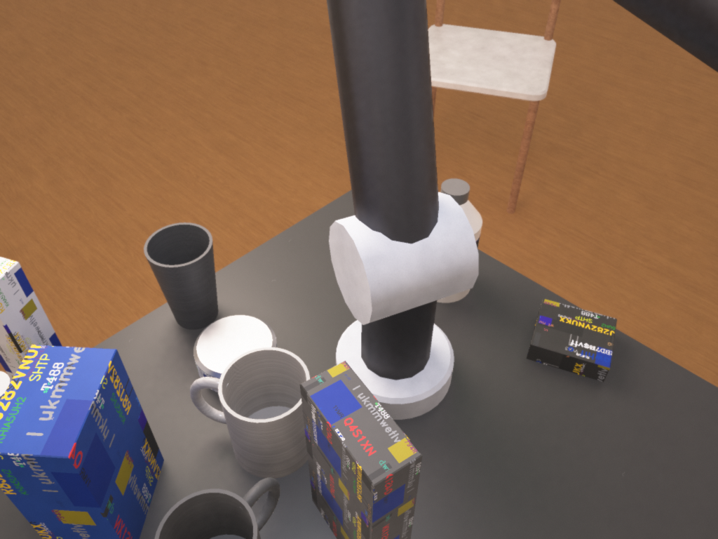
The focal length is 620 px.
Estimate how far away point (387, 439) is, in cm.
39.9
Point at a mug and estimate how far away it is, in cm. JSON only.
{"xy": [261, 397], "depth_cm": 60.4}
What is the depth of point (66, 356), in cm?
46.0
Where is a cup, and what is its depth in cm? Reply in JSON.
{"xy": [186, 279], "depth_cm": 63.2}
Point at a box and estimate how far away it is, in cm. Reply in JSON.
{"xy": [573, 340], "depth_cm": 65.3}
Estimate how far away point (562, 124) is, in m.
2.591
